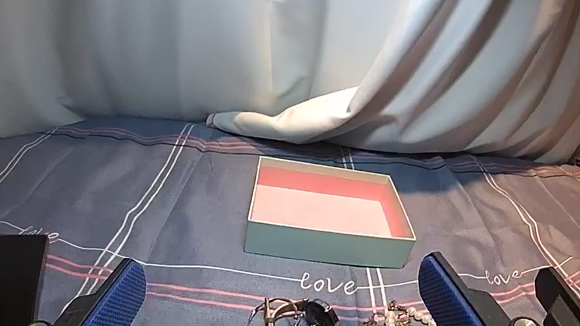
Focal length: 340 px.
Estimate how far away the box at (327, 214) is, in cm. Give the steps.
Actual size ≈ 22.0 cm
Opposite edges: (251, 203), (411, 226)
Apparent size = √((411 - 251)² + (226 - 203)²) = 162 px
Distance = focal length · actual size / apparent size = 340 · 22.0 / 162 = 46.2 cm
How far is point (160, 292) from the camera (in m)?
0.318
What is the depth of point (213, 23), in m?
0.518
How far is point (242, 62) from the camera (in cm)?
58.6
